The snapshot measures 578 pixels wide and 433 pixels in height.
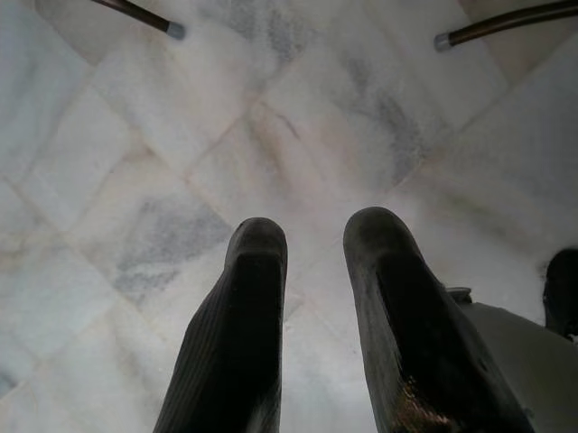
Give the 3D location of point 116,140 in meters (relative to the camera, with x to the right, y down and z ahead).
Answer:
(-0.330, -0.143, 0.679)

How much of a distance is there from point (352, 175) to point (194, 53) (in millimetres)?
354

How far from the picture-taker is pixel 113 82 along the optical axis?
672mm

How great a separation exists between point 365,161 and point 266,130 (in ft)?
0.583

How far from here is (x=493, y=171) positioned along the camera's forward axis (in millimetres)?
595

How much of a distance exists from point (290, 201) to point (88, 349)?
0.496m

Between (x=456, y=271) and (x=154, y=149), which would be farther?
(x=154, y=149)

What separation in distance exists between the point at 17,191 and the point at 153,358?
0.422m

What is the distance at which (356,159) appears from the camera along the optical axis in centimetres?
62.2

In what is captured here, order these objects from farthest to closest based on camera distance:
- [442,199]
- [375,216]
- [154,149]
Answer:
[154,149] > [442,199] > [375,216]

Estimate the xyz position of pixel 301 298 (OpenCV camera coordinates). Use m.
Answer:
(0.013, 0.143, 0.647)

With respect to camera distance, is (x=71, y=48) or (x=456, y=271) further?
(x=71, y=48)

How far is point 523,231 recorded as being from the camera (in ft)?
1.946

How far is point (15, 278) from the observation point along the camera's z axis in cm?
72.9

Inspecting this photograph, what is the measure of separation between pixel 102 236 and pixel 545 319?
0.791 meters

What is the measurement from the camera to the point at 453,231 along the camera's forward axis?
60.8 centimetres

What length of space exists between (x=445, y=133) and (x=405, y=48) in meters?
0.155

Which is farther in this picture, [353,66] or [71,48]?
[71,48]

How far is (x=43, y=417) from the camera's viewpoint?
740 millimetres

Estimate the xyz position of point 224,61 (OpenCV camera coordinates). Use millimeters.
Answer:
(-122, -273, 642)

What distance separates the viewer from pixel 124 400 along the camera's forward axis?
71.1 centimetres

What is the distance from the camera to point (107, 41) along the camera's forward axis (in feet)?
2.193

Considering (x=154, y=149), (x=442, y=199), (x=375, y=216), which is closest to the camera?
(x=375, y=216)
